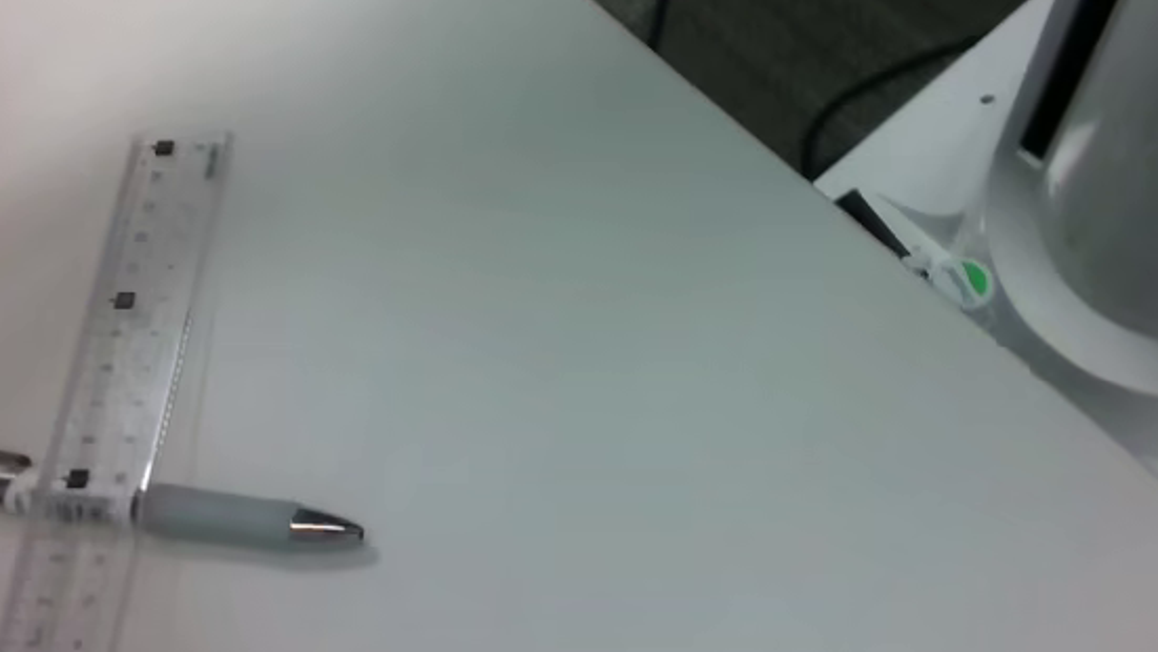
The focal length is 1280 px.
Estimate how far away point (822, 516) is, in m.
0.300
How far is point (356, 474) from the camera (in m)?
0.318
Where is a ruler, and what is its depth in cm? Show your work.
Location: (76, 562)
Edge pixels: (62, 407), (164, 433)
Apparent size = √((164 − 62)² + (433 − 407)²) = 105 px
Actual size ≈ 2.7 cm
Distance = focal length × actual size ÷ apparent size = 1280 × 2.7 ÷ 105 = 32.9 cm
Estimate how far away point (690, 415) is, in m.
0.314
